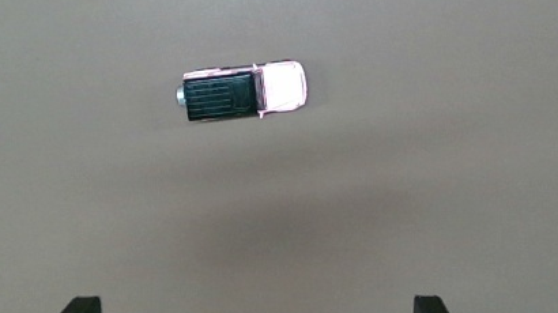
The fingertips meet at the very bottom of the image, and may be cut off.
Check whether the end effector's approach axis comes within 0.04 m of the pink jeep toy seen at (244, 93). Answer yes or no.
no
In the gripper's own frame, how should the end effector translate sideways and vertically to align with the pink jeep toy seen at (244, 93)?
left: 1.5 in, up: 1.8 in
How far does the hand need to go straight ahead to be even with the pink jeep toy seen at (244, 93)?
~14.5 in
